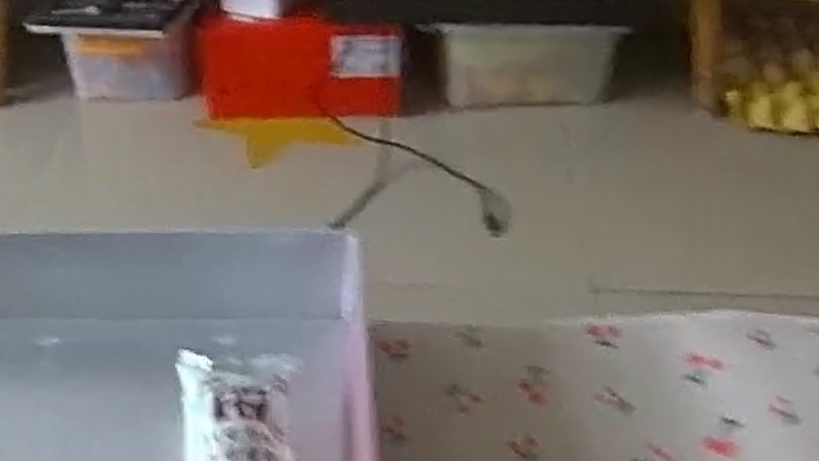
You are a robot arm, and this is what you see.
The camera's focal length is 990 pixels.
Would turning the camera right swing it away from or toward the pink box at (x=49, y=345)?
away from
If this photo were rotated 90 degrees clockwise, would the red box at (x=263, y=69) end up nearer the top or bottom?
top
